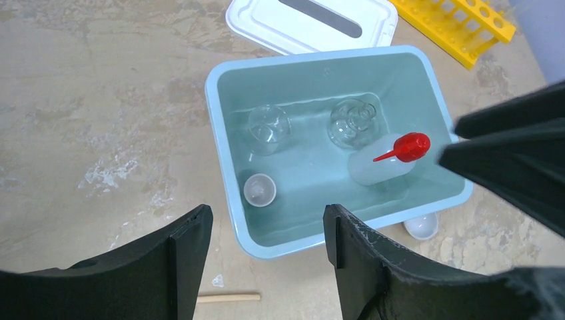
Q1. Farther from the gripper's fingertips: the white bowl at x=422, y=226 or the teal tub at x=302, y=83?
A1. white bowl

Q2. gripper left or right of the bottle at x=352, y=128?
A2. left

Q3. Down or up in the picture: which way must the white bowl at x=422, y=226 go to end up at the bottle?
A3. up

